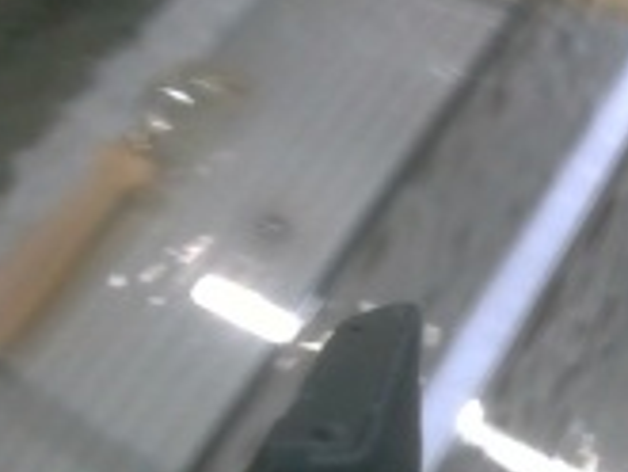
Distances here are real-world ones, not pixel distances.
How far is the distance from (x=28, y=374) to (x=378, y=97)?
5.76 inches

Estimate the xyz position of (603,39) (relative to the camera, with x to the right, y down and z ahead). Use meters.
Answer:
(0.089, -0.061, 0.250)

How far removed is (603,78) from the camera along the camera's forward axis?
0.264 metres

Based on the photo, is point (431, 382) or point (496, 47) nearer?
point (496, 47)

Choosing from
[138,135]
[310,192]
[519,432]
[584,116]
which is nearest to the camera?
[519,432]

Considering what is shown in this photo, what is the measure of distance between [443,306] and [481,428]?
0.074 meters

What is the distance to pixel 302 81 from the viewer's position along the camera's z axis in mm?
315

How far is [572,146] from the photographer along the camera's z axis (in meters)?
0.260

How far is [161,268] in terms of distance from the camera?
0.949 feet

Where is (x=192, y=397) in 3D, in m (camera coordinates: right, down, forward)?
(-0.035, 0.049, 0.260)

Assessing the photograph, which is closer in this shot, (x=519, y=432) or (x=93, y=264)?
(x=519, y=432)

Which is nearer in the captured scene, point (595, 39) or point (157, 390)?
point (595, 39)

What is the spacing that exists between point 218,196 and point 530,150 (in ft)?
0.369

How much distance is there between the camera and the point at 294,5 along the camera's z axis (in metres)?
0.337

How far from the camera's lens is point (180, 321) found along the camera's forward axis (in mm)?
276

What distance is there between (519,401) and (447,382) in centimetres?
6.9

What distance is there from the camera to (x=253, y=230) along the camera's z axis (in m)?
0.286

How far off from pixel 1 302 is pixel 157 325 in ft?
0.168

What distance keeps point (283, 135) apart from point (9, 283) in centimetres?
10.0

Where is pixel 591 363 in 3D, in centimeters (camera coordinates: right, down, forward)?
(7.2, 3.3, 20.4)

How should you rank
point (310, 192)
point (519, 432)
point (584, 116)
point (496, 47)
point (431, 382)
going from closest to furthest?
point (519, 432) < point (496, 47) < point (431, 382) < point (584, 116) < point (310, 192)

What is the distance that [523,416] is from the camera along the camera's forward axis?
17.3cm

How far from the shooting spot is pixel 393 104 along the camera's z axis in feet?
0.972
